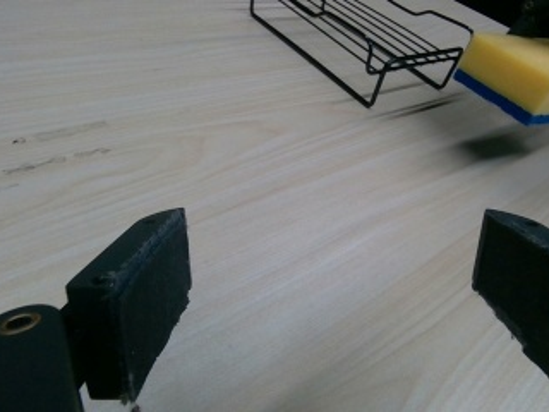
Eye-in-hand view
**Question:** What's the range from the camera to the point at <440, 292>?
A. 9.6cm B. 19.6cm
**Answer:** B

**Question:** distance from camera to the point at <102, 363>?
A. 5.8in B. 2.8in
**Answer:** B

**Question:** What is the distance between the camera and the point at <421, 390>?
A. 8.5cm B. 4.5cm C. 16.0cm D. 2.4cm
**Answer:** C

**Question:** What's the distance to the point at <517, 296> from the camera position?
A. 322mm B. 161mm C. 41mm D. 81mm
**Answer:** D

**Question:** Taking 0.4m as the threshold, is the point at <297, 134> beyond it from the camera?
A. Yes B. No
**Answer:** B

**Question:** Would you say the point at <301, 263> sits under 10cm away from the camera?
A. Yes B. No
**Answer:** B

